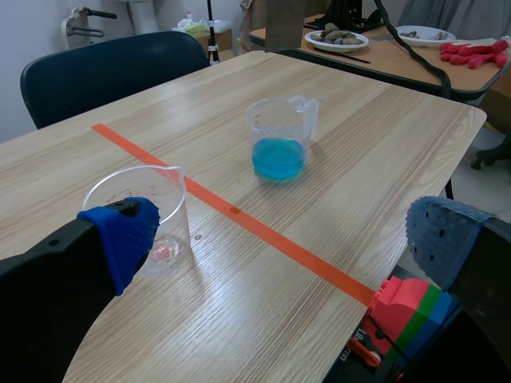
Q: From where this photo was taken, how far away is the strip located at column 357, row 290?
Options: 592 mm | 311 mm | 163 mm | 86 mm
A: 311 mm
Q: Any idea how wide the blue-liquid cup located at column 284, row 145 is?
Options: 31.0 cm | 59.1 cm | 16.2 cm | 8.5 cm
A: 8.5 cm
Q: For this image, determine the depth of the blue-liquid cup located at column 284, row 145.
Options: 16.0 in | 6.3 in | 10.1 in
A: 16.0 in
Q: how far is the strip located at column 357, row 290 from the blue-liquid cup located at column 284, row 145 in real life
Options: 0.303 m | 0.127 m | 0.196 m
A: 0.196 m
